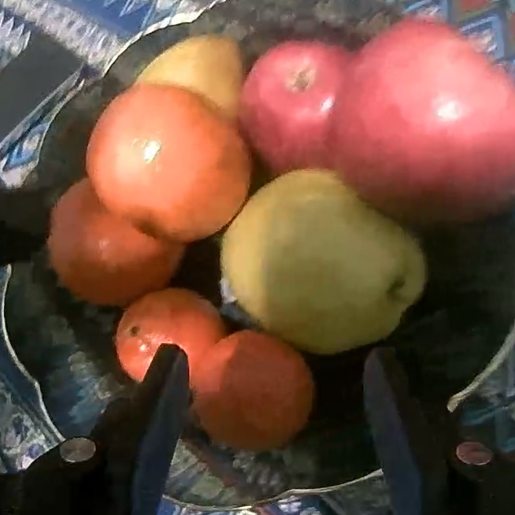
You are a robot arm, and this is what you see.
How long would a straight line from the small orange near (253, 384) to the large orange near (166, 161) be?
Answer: Around 8.4 cm, point to point.
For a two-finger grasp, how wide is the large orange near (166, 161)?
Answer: About 6.3 cm.
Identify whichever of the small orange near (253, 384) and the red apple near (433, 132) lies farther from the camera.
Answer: It's the small orange.
